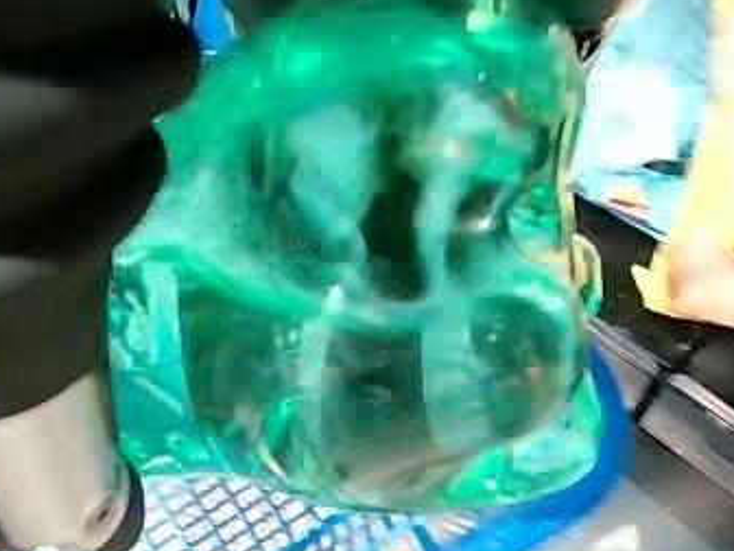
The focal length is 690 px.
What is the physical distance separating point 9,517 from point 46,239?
0.045m

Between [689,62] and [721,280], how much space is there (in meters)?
0.138

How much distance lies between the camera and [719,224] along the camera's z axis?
0.445 m

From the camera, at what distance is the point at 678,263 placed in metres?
0.474

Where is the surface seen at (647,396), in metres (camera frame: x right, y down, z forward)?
(0.191, 0.085, 0.492)

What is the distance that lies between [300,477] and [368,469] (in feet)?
0.038

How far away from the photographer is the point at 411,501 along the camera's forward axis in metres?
0.120

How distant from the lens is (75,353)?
6.8cm

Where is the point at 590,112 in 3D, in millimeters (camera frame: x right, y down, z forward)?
(153, -110, 521)

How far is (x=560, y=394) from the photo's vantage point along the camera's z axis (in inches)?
4.42

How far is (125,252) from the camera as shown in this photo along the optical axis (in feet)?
0.359

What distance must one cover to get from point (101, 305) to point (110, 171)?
1.7cm

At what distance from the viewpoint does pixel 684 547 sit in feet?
1.956

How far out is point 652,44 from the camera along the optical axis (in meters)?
0.489

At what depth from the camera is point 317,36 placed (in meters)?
0.101

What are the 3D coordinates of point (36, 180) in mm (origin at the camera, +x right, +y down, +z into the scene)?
(-25, -7, 52)
